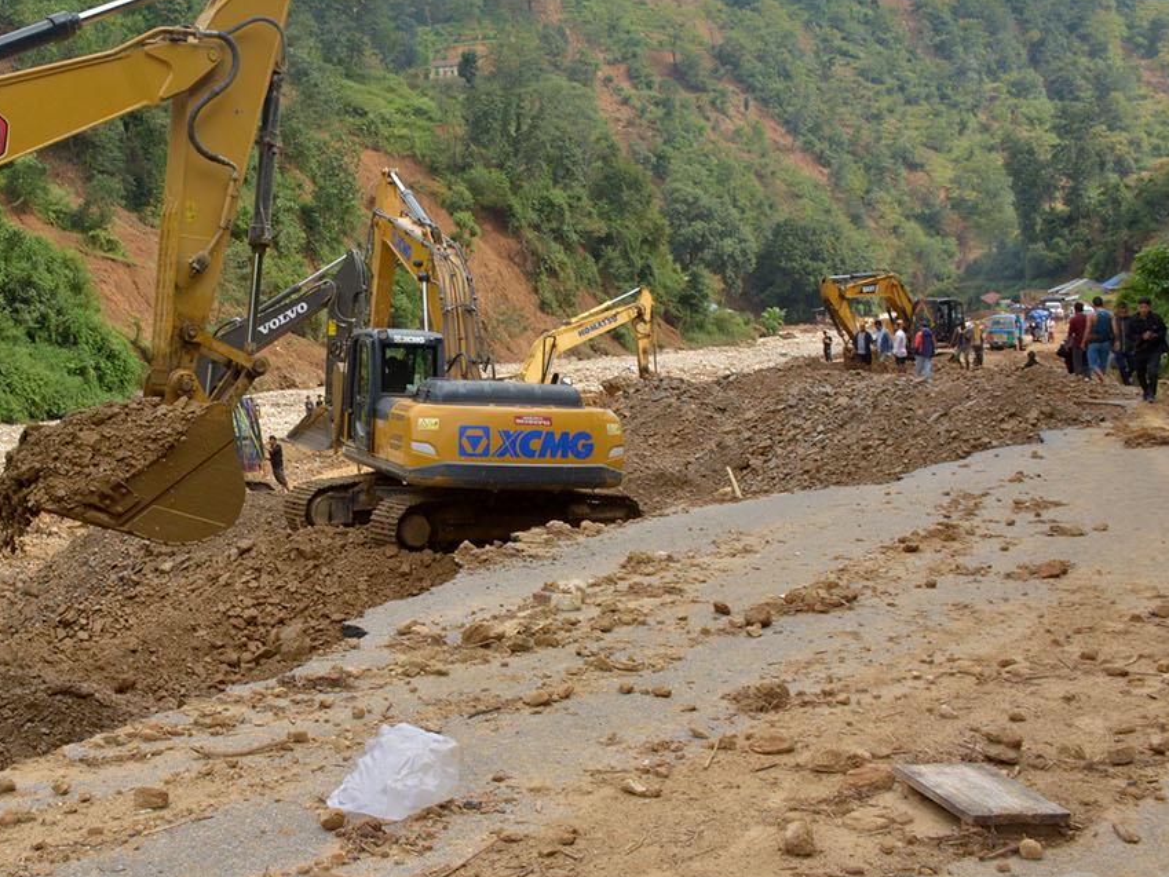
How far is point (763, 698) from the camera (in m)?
6.109
